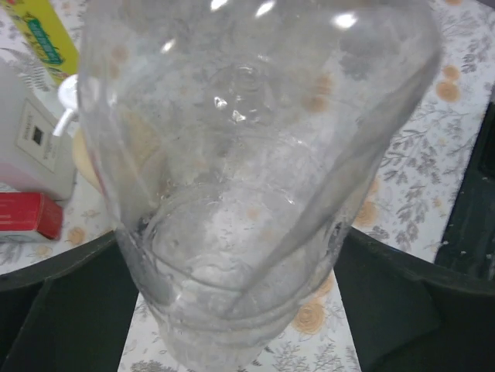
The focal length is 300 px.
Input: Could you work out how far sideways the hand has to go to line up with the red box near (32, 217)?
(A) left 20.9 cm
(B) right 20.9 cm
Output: A
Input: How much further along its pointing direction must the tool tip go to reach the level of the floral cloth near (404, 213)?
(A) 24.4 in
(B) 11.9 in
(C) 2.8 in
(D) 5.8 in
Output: D
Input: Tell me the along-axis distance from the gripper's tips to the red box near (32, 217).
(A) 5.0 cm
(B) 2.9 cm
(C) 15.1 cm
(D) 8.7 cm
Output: D
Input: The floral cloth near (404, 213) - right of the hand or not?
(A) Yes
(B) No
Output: A
